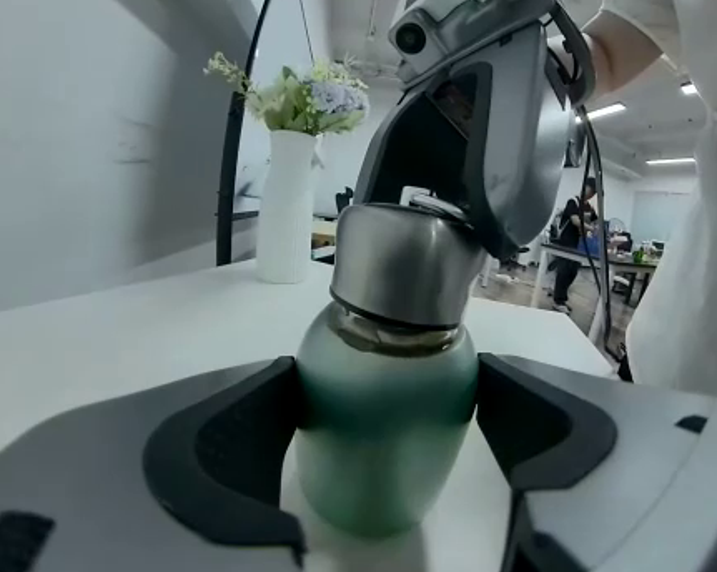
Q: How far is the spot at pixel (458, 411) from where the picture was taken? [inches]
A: 3.5 inches
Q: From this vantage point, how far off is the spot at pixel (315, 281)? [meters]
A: 0.440 meters
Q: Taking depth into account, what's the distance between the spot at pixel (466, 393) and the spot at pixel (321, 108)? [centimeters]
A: 36.2 centimeters
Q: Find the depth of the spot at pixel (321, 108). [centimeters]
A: 29.2 centimeters
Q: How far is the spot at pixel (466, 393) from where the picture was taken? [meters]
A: 0.090 meters
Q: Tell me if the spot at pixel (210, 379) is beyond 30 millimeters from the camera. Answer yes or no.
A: yes
